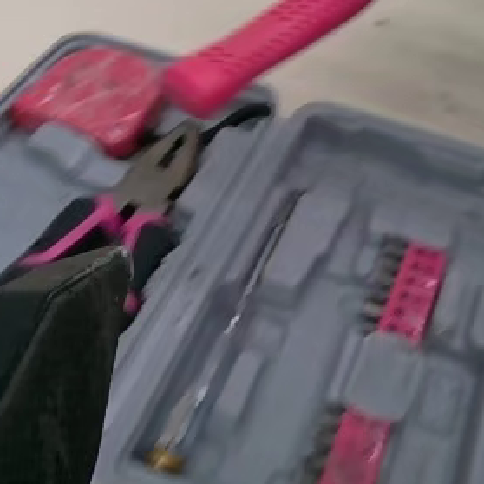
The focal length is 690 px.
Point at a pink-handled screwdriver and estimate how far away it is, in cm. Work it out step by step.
Pixel: (205, 78)
Edges: (279, 3), (308, 46)
Size in the image = sqrt((308 - 279)^2 + (46 - 3)^2) = 52 px
Physical size ≈ 1.9 cm
Distance = focal length * physical size / size in the image = 690 * 1.9 / 52 = 25.2 cm
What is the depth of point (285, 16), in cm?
24.4
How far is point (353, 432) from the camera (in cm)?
22.5
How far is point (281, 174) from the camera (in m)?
0.30
